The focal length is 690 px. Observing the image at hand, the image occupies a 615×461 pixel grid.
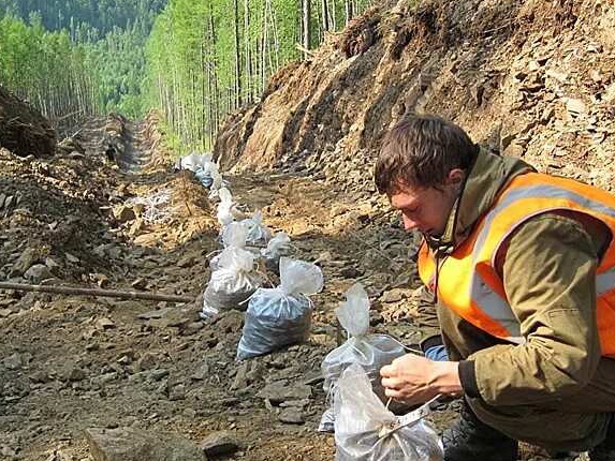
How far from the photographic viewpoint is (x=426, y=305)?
3047 mm

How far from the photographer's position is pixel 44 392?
4613 mm

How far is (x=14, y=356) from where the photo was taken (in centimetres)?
519

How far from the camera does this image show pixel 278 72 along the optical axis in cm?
2489

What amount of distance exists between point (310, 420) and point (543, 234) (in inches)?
83.2

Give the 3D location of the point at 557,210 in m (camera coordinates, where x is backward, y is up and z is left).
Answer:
(-1.93, 0.06, -0.70)

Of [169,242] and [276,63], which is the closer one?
[169,242]

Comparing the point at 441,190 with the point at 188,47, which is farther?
the point at 188,47

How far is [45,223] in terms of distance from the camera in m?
8.47

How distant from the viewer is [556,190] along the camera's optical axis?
2.01m

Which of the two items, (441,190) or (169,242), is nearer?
(441,190)

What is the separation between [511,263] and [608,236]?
326 mm

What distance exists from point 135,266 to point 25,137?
8.48 m

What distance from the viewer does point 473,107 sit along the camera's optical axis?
9.81 metres

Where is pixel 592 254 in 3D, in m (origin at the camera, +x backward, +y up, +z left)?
(-1.92, -0.07, -0.79)

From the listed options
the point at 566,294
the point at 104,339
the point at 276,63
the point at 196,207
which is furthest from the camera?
the point at 276,63

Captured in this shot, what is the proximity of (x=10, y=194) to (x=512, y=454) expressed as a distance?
26.1 ft

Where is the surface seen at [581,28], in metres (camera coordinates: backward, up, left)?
(-8.35, 2.46, -3.33)

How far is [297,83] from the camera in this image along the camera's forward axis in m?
21.6

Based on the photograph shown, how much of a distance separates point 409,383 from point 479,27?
9.62 m

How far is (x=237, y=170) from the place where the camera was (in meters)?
22.0

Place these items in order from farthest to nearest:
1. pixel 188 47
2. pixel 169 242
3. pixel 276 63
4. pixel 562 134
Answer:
pixel 188 47
pixel 276 63
pixel 169 242
pixel 562 134

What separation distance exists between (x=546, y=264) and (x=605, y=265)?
0.27 meters
